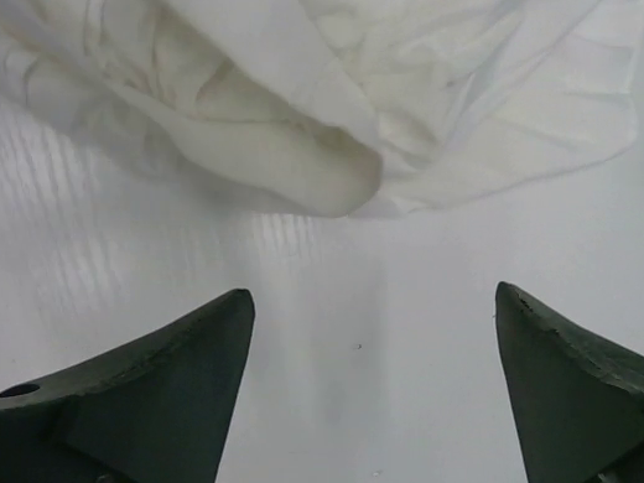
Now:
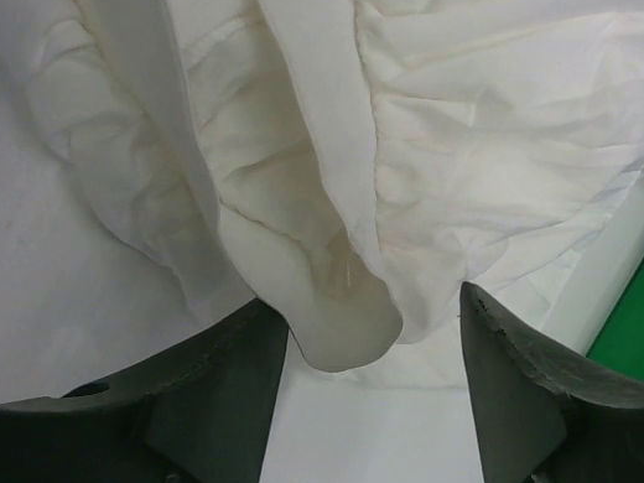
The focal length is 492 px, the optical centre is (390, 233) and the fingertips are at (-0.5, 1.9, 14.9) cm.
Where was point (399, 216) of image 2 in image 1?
[358, 55]
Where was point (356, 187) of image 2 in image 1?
[283, 59]
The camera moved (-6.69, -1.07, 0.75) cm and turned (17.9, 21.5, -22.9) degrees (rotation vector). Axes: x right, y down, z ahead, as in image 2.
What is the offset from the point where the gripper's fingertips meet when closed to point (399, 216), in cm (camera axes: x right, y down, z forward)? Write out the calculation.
Same point in image 1: (358, 55)
Lens distortion: small
Corrected for the turn = (358, 55) rotated by (-17.9, -21.5, 22.9) degrees = (216, 171)
Disparity in x = 216 - 399 = -183 px
Pixels from centre = 216 - 390 = -174 px
Depth = (focal length · move right - pixels from centre · move ahead) / disparity = (492 · (-6.69) - (-174) · 0.75) / (-183) = (-3291.48 - (-130.5)) / (-183) = -3160.98 / (-183) = 17.3 cm
Right of the camera = (x - centre x) · depth / focal length = (399 - 390) · 17.3 / 492 = 0.3 cm
Down from the camera = (y - centre y) · depth / focal length = (216 - 233) · 17.3 / 492 = -0.6 cm
From the fingertips = (right, down, depth) - fingertips = (0.3, -0.6, 17.3) - (-0.5, 1.9, 14.9) = (0.8, -2.5, 2.4) cm
If I closed now, would that point be between the fingertips? no
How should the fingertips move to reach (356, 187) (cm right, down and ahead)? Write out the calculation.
Same point in image 1: (283, 59)
Lens distortion: small
Corrected for the turn = (283, 59) rotated by (-17.9, -21.5, 22.9) degrees = (139, 138)
Disparity in x = 139 - 356 = -217 px
Pixels from centre = 139 - 390 = -251 px
Depth = (focal length · move right - pixels from centre · move ahead) / disparity = (492 · (-6.69) - (-251) · 0.75) / (-217) = (-3291.48 - (-188.25)) / (-217) = -3103.23 / (-217) = 14.3 cm
Right of the camera = (x - centre x) · depth / focal length = (356 - 390) · 14.3 / 492 = -1.0 cm
Down from the camera = (y - centre y) · depth / focal length = (187 - 233) · 14.3 / 492 = -1.3 cm
From the fingertips = (right, down, depth) - fingertips = (-1.0, -1.3, 14.3) - (-0.5, 1.9, 14.9) = (-0.5, -3.2, -0.6) cm
If I closed now, would that point be between the fingertips? no
